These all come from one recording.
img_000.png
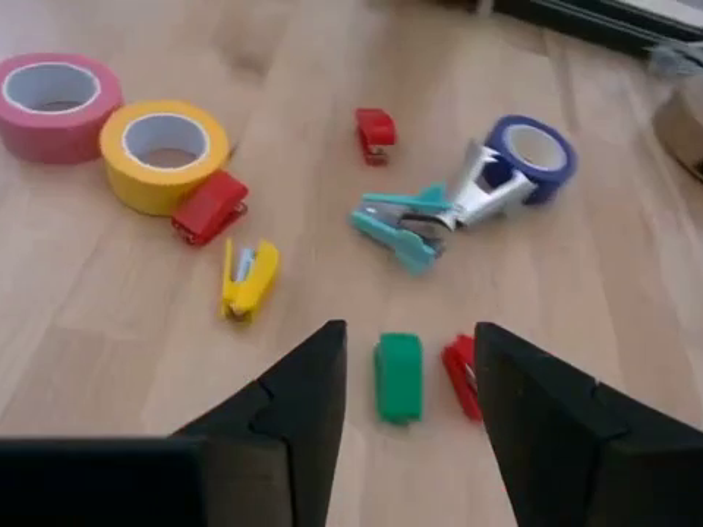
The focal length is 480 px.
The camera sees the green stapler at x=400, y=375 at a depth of twenty-one centimetres.
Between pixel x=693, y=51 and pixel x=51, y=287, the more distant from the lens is pixel x=693, y=51.
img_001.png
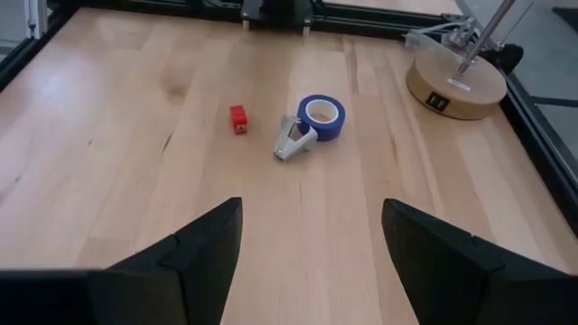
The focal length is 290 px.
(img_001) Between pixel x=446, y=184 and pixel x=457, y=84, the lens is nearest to pixel x=446, y=184.
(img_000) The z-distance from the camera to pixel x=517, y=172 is twenty-nine centimetres.
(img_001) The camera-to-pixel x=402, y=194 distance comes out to thirty-four centimetres.
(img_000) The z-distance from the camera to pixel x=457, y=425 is twenty-two centimetres.
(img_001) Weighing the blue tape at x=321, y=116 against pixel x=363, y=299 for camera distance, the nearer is pixel x=363, y=299.
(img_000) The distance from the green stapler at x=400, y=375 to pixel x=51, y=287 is sixteen centimetres.
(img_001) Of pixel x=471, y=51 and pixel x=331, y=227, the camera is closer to pixel x=331, y=227.
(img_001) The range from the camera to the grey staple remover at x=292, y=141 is thirty-five centimetres.
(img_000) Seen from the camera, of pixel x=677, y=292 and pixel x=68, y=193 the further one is pixel x=677, y=292.
